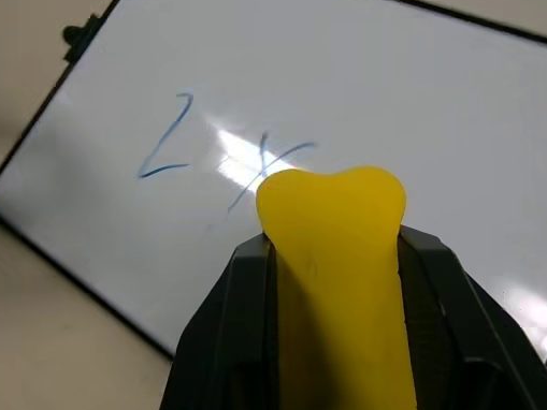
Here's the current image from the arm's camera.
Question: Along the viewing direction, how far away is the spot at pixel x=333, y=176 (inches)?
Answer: 3.9 inches

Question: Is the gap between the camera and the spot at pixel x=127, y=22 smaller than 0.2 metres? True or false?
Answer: false

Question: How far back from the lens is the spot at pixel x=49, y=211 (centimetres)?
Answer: 22.8 centimetres

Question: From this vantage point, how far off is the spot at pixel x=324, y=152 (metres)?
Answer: 0.193 metres

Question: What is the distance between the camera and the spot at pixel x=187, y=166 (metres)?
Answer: 0.211 metres

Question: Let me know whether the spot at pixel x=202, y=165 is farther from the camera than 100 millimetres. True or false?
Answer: true

